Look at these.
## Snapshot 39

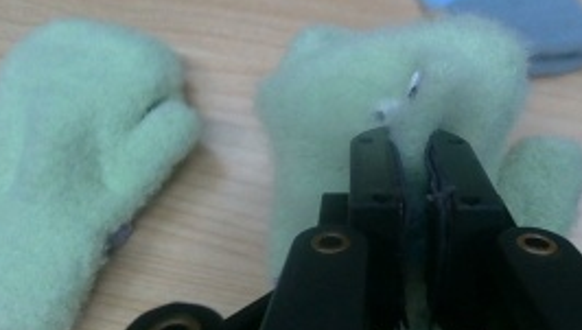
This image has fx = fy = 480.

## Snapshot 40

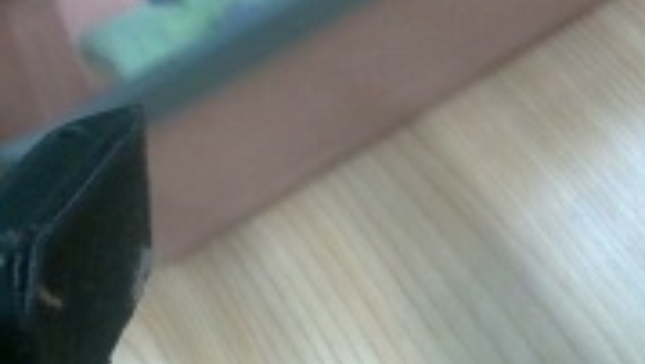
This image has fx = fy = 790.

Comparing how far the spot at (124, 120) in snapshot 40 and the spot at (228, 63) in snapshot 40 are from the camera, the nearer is the spot at (124, 120) in snapshot 40.
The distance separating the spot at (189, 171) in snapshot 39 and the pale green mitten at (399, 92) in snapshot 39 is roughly 10.2 cm.
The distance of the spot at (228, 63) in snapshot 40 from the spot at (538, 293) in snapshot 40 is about 11.0 cm.
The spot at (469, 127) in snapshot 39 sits 11.6 cm from the camera.
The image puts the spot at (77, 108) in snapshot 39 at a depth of 17.0 cm.
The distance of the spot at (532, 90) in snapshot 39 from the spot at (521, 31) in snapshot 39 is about 2.5 cm.
